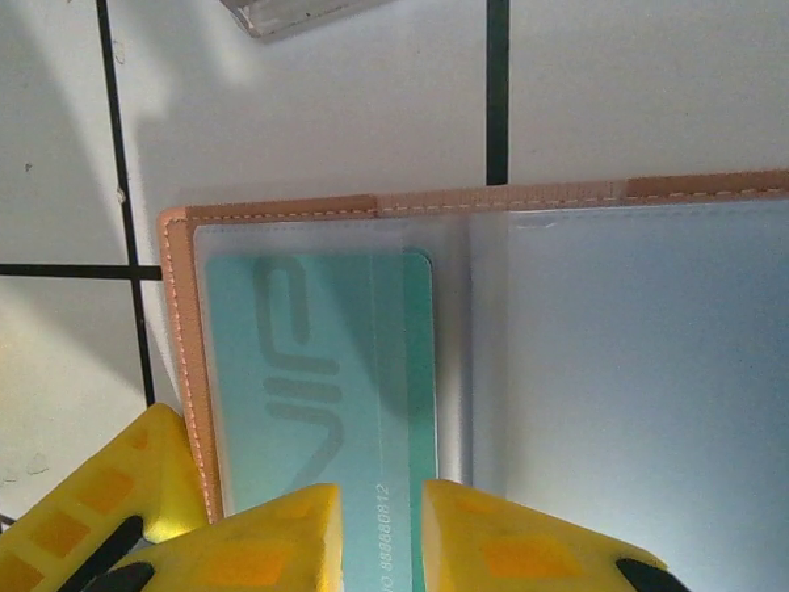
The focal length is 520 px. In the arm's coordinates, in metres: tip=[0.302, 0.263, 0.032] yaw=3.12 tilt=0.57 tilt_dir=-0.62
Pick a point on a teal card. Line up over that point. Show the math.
Teal card: at (323, 335)
Where the gripper would land: (410, 478)
Offset right in the picture ≈ -0.019 m
Offset up in the picture ≈ 0.029 m
Picture right, in the arm's axes = (cos(yaw), sin(yaw)) = (cos(3.12), sin(3.12)) = (-1.000, 0.022)
Picture up, in the arm's axes = (-sin(yaw), cos(yaw)) = (-0.022, -1.000)
Move = offset right × picture right + offset up × picture up = -0.019 × (-1.000, 0.022) + 0.029 × (-0.022, -1.000) = (0.018, -0.029) m
Goal = tip + move = (0.302, 0.263) + (0.018, -0.029) = (0.320, 0.234) m
Length of the move = √(0.018² + (-0.029)²) = 0.034 m
Already lined up (within 0.02 m)? 0.034 ≥ 0.02, so no
